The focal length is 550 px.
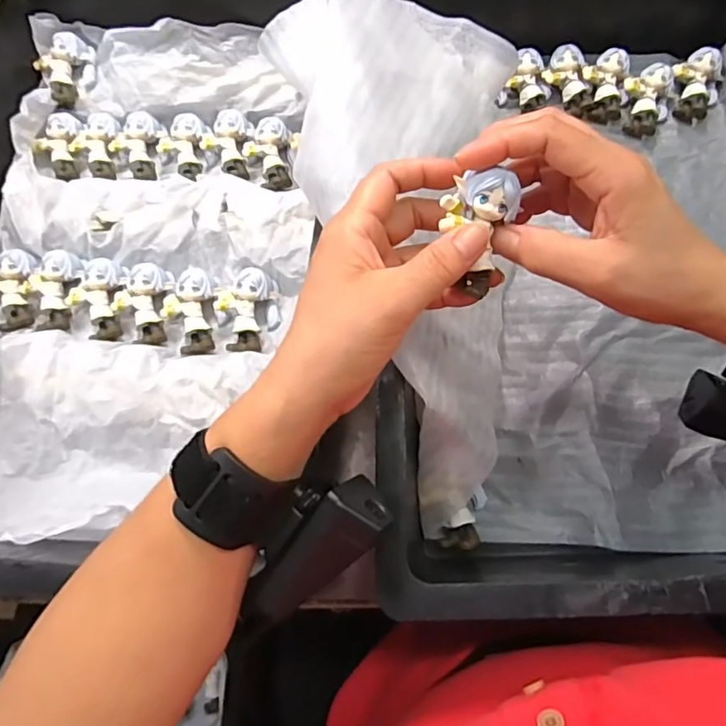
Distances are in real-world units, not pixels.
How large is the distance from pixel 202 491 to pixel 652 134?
16.81 inches

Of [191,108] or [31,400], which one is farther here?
[191,108]

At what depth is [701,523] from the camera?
343 mm

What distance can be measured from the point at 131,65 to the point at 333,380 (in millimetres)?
374

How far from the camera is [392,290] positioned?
0.738 ft

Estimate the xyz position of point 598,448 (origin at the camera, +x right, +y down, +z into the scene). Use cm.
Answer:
(15.8, 5.5, 35.4)

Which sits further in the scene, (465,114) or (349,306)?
(465,114)

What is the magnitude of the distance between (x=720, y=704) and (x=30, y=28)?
62.7 centimetres

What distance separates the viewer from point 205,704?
666 millimetres

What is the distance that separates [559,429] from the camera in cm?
36.3

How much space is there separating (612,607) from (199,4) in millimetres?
505

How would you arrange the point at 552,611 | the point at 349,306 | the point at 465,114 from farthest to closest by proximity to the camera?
1. the point at 465,114
2. the point at 552,611
3. the point at 349,306

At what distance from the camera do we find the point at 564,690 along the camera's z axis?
257 millimetres

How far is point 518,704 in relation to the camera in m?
0.26

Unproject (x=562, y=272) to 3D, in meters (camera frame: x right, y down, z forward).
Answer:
(0.090, -0.042, 0.234)

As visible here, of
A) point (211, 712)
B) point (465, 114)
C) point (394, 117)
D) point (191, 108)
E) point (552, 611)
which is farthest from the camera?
point (211, 712)

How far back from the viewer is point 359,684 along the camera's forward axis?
43.9 centimetres

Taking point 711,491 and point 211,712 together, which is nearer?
point 711,491

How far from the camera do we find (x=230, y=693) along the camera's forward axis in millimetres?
600

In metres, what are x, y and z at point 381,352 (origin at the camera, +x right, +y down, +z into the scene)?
(0.009, -0.006, 0.231)

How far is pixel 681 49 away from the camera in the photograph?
1.387 feet

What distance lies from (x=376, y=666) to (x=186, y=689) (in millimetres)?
206

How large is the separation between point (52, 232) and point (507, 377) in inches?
14.33
